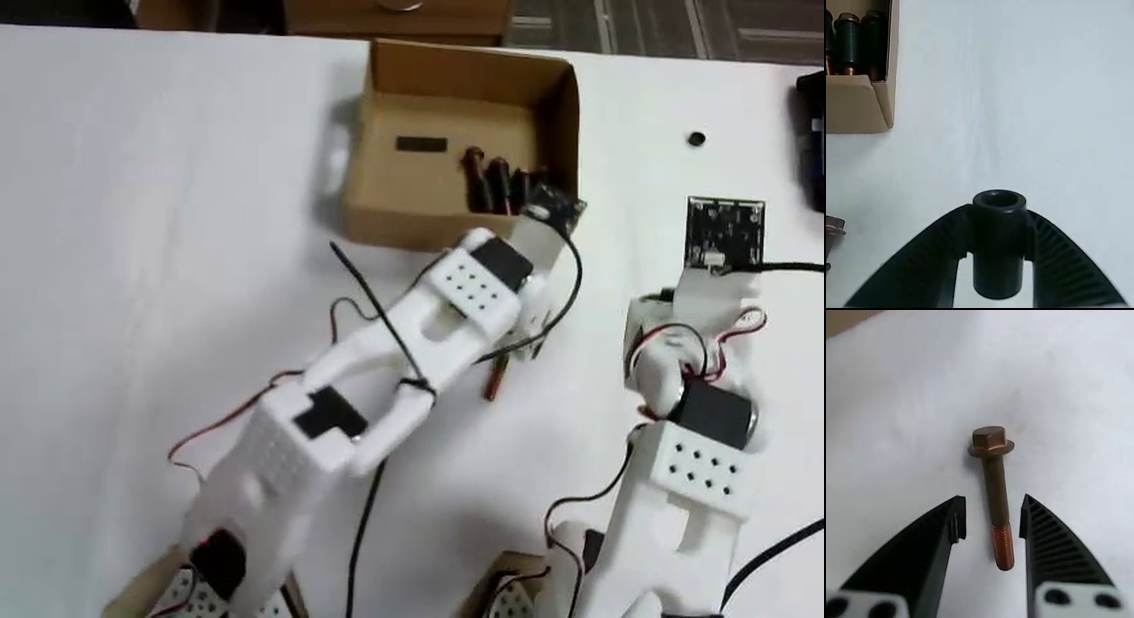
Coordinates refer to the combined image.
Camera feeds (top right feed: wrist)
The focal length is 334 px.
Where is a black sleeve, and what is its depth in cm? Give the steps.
Location: (999, 252)
Edges: (1000, 190), (1005, 298)
Span in pixels = sqrt((1005 - 1000)^2 + (298 - 190)^2) = 108 px
Actual span: about 4.2 cm
Distance = focal length * actual span / span in pixels = 334 * 4.2 / 108 = 13.0 cm
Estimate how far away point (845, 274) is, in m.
0.21
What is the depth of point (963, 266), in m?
0.23
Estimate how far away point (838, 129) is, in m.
0.23
